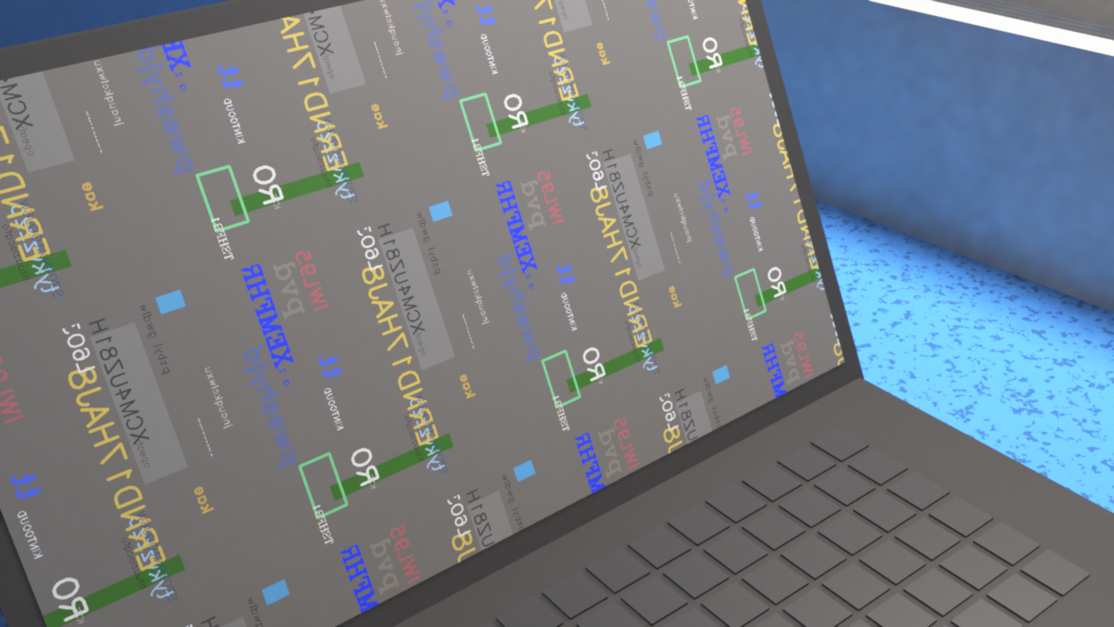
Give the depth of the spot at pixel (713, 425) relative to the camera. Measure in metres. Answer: Somewhere near 0.467 meters.
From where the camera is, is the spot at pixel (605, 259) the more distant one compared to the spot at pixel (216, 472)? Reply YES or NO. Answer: YES
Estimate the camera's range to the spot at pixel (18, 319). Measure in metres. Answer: 0.335 meters or so.
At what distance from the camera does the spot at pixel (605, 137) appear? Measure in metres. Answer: Its depth is about 0.444 meters.
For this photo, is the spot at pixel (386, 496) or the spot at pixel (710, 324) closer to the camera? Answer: The closer one is the spot at pixel (386, 496).
